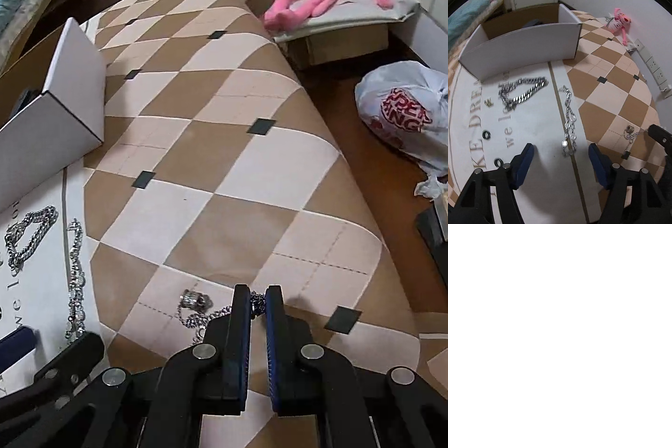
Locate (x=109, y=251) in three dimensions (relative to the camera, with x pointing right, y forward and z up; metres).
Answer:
(-0.075, 0.180, -0.018)

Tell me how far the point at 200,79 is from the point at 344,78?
0.637 m

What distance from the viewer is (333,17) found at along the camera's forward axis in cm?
51.3

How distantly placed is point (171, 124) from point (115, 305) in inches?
5.00

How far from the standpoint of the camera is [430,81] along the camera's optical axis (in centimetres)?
42.6

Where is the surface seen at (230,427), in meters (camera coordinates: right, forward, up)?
(0.000, 0.127, -0.107)

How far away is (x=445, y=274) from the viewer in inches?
17.80

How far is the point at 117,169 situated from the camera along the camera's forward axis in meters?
0.200

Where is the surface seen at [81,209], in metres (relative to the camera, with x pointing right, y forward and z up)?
(-0.107, 0.200, 0.010)

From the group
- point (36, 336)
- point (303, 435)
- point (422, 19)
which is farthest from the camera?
point (422, 19)

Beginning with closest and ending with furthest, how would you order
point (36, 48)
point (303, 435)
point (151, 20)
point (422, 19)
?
point (303, 435), point (36, 48), point (151, 20), point (422, 19)

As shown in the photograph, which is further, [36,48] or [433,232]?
[433,232]

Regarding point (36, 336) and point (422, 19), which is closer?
point (36, 336)

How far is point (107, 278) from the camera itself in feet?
0.573

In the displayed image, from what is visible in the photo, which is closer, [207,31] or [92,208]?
[92,208]

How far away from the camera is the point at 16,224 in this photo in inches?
8.83

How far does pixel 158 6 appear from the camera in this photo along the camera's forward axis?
27.8cm

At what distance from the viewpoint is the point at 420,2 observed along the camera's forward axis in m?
0.410

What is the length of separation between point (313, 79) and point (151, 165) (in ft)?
2.209

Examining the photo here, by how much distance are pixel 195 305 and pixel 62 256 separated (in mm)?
114

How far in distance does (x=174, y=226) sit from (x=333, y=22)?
0.632 metres

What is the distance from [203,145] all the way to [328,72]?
2.251 ft

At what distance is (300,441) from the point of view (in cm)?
11.4
